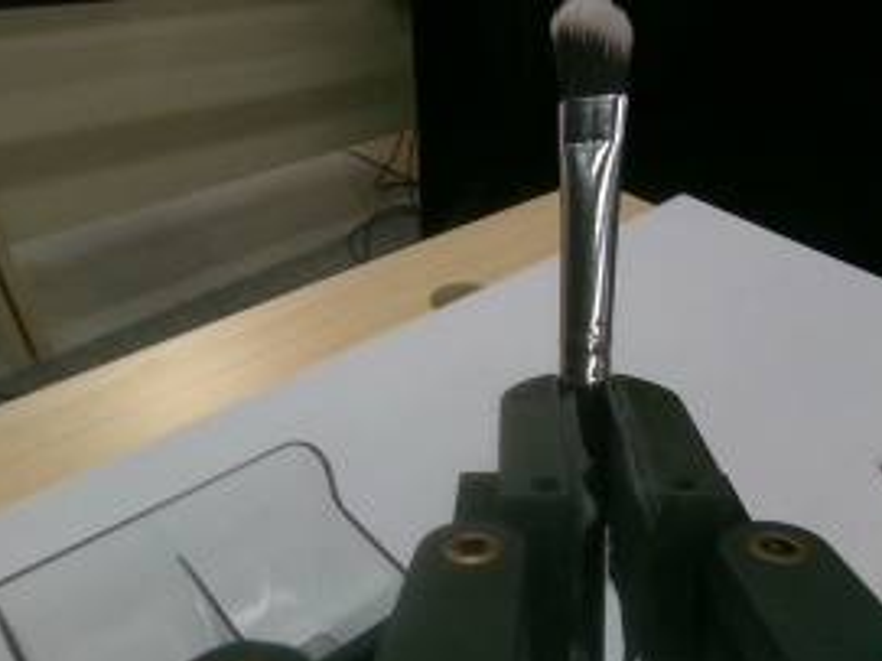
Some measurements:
In this image, the depth of the brush handle at pixel (590, 115) is roughly nine centimetres.
The length of the brush handle at pixel (590, 115) is about four centimetres.
